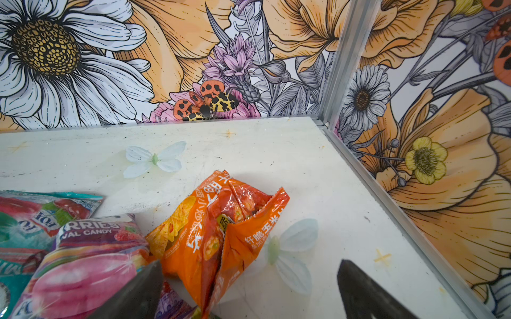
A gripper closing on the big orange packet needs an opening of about 10.2 cm.
